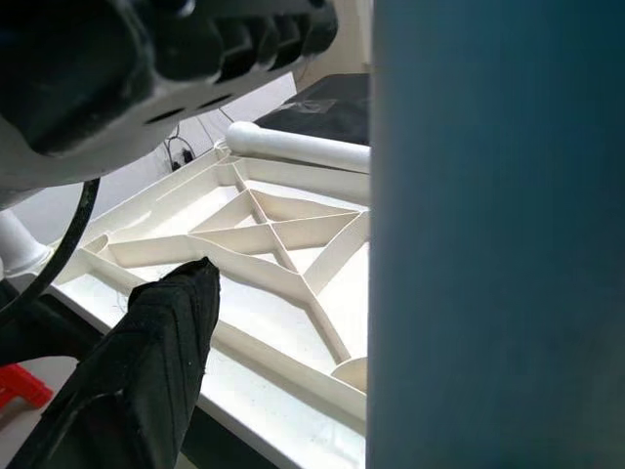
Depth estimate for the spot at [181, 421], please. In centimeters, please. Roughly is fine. About 7 centimeters.
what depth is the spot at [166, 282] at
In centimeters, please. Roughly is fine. About 9 centimeters.
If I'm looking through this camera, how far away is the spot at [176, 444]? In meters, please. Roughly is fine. About 0.07 meters.
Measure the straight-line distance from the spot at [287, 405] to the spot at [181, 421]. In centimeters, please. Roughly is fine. About 20 centimeters.
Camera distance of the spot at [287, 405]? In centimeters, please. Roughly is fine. About 25 centimeters.
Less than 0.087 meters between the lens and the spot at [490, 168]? Yes.
